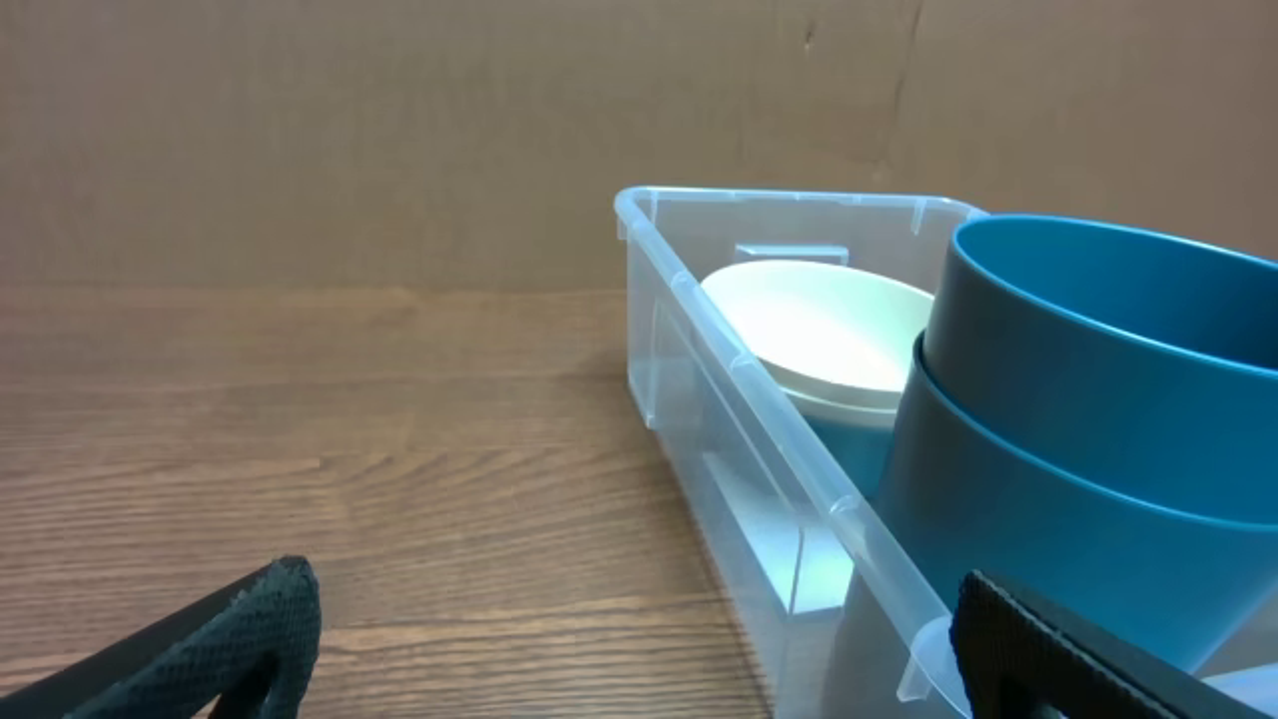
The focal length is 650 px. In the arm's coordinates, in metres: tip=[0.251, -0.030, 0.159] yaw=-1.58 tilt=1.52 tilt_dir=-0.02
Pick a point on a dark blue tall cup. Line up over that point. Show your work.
Dark blue tall cup: pixel (1165, 570)
Spot straight below the gripper: below the picture
Offset right in the picture ≈ 0.111 m
Offset up in the picture ≈ 0.027 m
Picture right, in the arm's axes = (cos(yaw), sin(yaw)) = (cos(-1.58), sin(-1.58)) = (-0.009, -1.000)
Picture up, in the arm's axes = (-sin(yaw), cos(yaw)) = (1.000, -0.009)
Move = offset right · picture right + offset up · picture up = 0.111 · (-0.009, -1.000) + 0.027 · (1.000, -0.009) = (0.026, -0.111) m
Target = tip + move = (0.251, -0.030) + (0.026, -0.111) = (0.277, -0.141) m
Distance to move = √(0.026² + (-0.111)²) = 0.114 m
Lined up already (within 0.02 m)? 0.114 ≥ 0.02, so no
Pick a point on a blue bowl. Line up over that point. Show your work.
Blue bowl: pixel (1103, 336)
Spot straight below the gripper: below the picture
Offset right in the picture ≈ 0.086 m
Offset up in the picture ≈ 0.041 m
Picture right, in the arm's axes = (cos(yaw), sin(yaw)) = (cos(-1.58), sin(-1.58)) = (-0.009, -1.000)
Picture up, in the arm's axes = (-sin(yaw), cos(yaw)) = (1.000, -0.009)
Move = offset right · picture right + offset up · picture up = 0.086 · (-0.009, -1.000) + 0.041 · (1.000, -0.009) = (0.040, -0.086) m
Target = tip + move = (0.251, -0.030) + (0.040, -0.086) = (0.291, -0.116) m
Distance to move = √(0.040² + (-0.086)²) = 0.095 m
Lined up already (within 0.02 m)? 0.095 ≥ 0.02, so no
